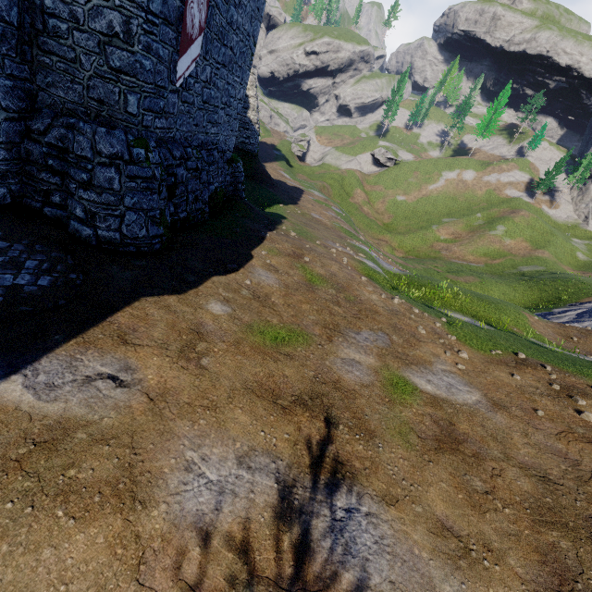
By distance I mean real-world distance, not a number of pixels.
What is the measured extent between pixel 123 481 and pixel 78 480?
1.59 feet

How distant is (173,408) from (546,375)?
1089cm

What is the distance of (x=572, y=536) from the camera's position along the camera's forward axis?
15.7 ft

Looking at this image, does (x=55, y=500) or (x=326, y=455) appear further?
(x=326, y=455)

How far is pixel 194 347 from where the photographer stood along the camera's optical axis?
600cm

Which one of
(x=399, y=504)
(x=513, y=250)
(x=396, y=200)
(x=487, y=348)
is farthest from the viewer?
(x=396, y=200)

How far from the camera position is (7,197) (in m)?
8.02

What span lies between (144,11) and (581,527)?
13455 millimetres

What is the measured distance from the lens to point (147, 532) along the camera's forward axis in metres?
3.38

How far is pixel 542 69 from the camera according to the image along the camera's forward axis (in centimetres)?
7419

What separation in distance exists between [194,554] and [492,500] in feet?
16.3

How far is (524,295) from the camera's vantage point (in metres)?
36.7

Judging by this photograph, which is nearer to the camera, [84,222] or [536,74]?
[84,222]

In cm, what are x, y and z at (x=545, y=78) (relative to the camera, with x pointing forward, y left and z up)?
(7494, -6311, 5515)

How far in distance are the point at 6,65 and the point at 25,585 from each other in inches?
394

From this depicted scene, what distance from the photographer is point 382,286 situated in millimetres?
13547

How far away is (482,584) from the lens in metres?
4.10

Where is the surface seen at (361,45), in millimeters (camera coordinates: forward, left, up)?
(78500, -17295, 66357)

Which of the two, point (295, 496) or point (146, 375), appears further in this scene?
point (146, 375)

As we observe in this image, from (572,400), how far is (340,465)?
7698mm

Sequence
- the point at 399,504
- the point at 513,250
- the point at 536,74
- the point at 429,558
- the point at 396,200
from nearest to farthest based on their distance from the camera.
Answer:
the point at 429,558 → the point at 399,504 → the point at 513,250 → the point at 396,200 → the point at 536,74

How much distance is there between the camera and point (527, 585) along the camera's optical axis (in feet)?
13.6

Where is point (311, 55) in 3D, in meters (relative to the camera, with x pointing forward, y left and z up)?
(77.81, -4.01, 63.10)
